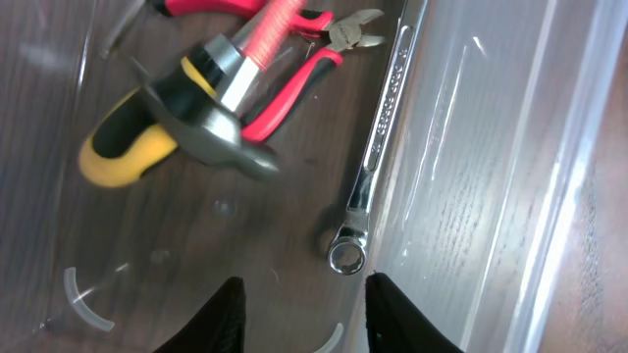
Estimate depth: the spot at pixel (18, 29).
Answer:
Looks like 0.159 meters.
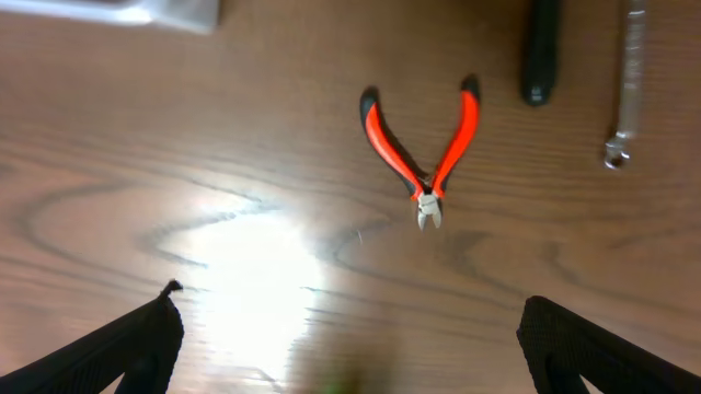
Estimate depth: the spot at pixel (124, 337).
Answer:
Looks like 0.073 meters.
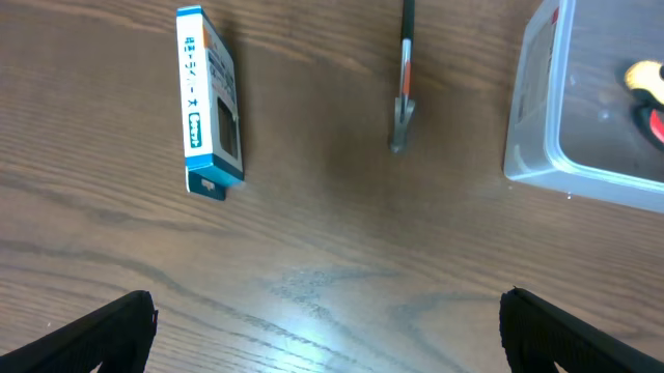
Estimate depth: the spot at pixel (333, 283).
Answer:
Looks like 0.301 meters.
